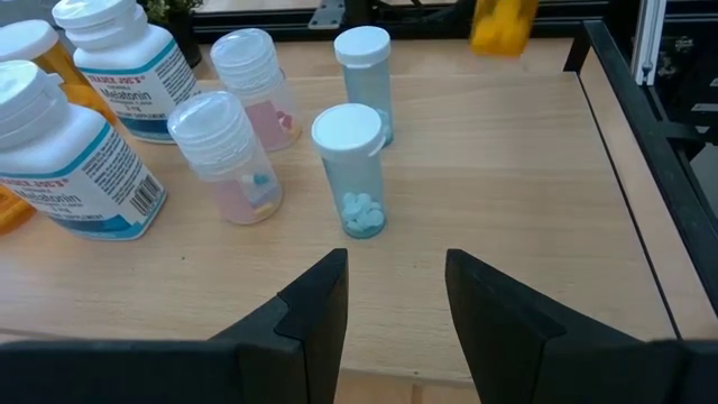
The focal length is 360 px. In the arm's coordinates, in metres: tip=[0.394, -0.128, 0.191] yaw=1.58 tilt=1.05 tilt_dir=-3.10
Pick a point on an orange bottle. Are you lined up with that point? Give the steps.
Orange bottle: pixel (16, 211)
Where the gripper would land if lowered straight down: (395, 325)
Offset right in the picture ~ -0.208 m
Offset up in the picture ~ 0.073 m
Picture right, in the arm's axes = (cos(yaw), sin(yaw)) = (cos(1.58), sin(1.58)) = (-0.009, 1.000)
Picture up, in the arm's axes = (-sin(yaw), cos(yaw)) = (-1.000, -0.009)
Move = offset right * picture right + offset up * picture up = -0.208 * (-0.009, 1.000) + 0.073 * (-1.000, -0.009) = (-0.071, -0.209) m
New position = tip + move = (0.394, -0.128) + (-0.071, -0.209) = (0.323, -0.337) m
Length of the move = sqrt((-0.071)**2 + (-0.209)**2) = 0.221 m
Lined up (within 0.02 m)? 0.221 >= 0.02, so no
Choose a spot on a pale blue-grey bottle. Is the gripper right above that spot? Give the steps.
Pale blue-grey bottle: pixel (362, 44)
Where the gripper would land if lowered straight down: (395, 325)
Offset right in the picture ~ -0.008 m
Offset up in the picture ~ 0.107 m
Picture right, in the arm's axes = (cos(yaw), sin(yaw)) = (cos(1.58), sin(1.58)) = (-0.009, 1.000)
Picture up, in the arm's axes = (-sin(yaw), cos(yaw)) = (-1.000, -0.009)
Move = offset right * picture right + offset up * picture up = -0.008 * (-0.009, 1.000) + 0.107 * (-1.000, -0.009) = (-0.107, -0.009) m
New position = tip + move = (0.394, -0.128) + (-0.107, -0.009) = (0.287, -0.137) m
Length of the move = sqrt((-0.107)**2 + (-0.009)**2) = 0.107 m
Lined up (within 0.02 m)? 0.107 >= 0.02, so no
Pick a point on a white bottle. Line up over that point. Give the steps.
White bottle: pixel (130, 62)
Where the gripper would land if lowered straight down: (395, 325)
Offset right in the picture ~ -0.130 m
Offset up in the picture ~ 0.122 m
Picture right, in the arm's axes = (cos(yaw), sin(yaw)) = (cos(1.58), sin(1.58)) = (-0.009, 1.000)
Picture up, in the arm's axes = (-sin(yaw), cos(yaw)) = (-1.000, -0.009)
Move = offset right * picture right + offset up * picture up = -0.130 * (-0.009, 1.000) + 0.122 * (-1.000, -0.009) = (-0.121, -0.131) m
New position = tip + move = (0.394, -0.128) + (-0.121, -0.131) = (0.273, -0.259) m
Length of the move = sqrt((-0.121)**2 + (-0.131)**2) = 0.178 m
Lined up before the move (within 0.02 m)? 0.178 >= 0.02, so no
